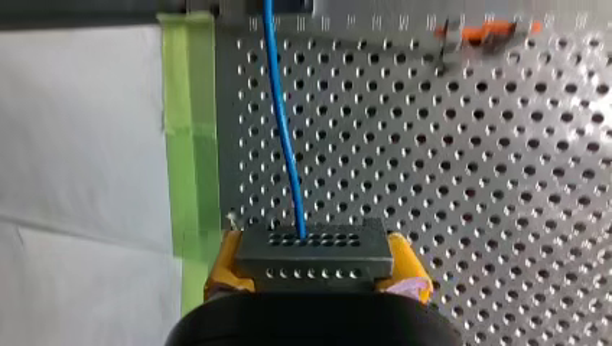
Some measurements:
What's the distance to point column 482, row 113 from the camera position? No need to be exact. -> 33 cm.
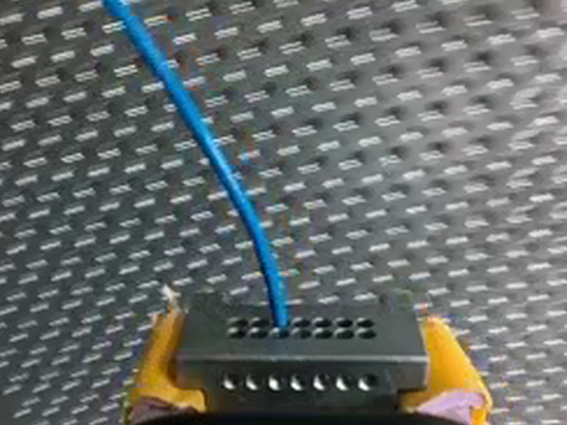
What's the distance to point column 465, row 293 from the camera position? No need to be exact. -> 38 cm.
